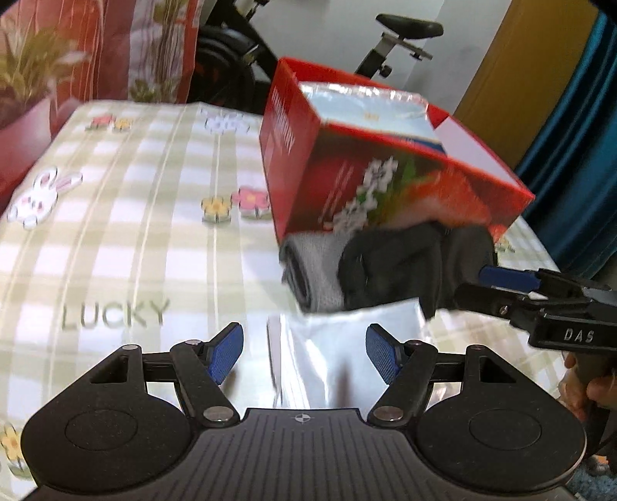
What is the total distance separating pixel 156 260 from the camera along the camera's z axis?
0.722ft

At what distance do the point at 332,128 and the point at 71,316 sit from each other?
0.777ft

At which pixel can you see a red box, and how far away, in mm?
(385, 168), 215 mm

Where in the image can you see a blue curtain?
[578,116]

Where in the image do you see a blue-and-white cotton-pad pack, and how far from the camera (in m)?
[370, 111], 0.291 m

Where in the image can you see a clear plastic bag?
[339,362]

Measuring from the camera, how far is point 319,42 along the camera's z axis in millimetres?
1006

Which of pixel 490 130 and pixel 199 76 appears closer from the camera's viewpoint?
pixel 490 130

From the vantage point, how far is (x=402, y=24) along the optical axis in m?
0.697

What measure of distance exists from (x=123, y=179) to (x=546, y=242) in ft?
3.512

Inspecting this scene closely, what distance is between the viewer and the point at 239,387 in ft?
0.590

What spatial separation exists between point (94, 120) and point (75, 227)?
9.69 inches

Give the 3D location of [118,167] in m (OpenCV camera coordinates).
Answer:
(-0.216, -0.109, 0.274)

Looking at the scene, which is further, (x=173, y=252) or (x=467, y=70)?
(x=467, y=70)

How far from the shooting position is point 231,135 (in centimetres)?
37.8

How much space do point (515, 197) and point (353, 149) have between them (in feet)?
0.739

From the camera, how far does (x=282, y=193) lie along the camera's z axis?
258 mm

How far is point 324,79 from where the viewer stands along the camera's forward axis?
1.122 ft

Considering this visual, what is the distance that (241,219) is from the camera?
0.278 metres

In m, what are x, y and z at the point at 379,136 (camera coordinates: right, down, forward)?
(0.055, -0.090, 0.191)

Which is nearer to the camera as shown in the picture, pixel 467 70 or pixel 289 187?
pixel 289 187

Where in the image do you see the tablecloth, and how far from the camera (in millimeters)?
(127, 232), 227 millimeters
